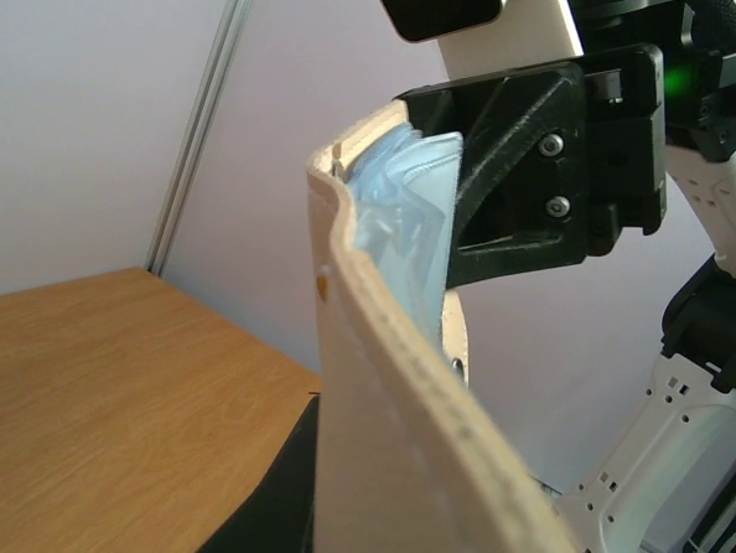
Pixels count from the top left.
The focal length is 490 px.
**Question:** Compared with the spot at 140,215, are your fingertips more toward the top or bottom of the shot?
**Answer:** bottom

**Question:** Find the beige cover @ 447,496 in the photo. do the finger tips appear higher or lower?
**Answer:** higher

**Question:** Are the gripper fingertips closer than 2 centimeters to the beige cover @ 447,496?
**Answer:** no

